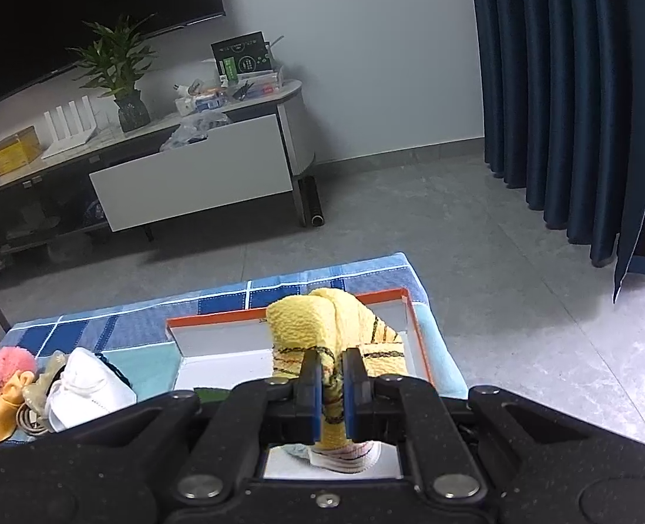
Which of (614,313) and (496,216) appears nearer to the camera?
(614,313)

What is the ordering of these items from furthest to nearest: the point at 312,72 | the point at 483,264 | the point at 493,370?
the point at 312,72, the point at 483,264, the point at 493,370

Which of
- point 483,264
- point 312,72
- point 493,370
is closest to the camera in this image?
point 493,370

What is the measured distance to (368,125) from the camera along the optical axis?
1.59 meters

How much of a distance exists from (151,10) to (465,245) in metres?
1.26

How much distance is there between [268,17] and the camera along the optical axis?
1343mm

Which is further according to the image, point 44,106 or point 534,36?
point 44,106

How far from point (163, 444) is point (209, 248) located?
1.36 m

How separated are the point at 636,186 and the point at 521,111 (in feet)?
1.93

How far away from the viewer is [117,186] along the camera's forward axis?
116.4 cm

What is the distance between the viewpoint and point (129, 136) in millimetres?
1211

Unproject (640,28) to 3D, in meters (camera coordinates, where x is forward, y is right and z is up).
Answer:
(0.587, 0.617, 0.454)

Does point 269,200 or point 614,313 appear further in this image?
point 269,200

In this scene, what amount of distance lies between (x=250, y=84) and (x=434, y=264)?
2.620 ft

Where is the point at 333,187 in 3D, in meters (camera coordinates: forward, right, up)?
(1.599, 0.042, 0.275)

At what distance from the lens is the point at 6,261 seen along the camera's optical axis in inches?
58.30

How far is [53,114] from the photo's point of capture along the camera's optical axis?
1373 mm

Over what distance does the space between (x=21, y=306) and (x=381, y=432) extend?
5.418 feet

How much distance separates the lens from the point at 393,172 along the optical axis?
1.64m

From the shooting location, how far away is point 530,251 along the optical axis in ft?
3.53

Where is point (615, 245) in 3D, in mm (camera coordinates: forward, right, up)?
(952, 767, 39)

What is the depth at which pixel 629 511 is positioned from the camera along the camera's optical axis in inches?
1.69

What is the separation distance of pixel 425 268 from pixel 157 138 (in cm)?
84.9
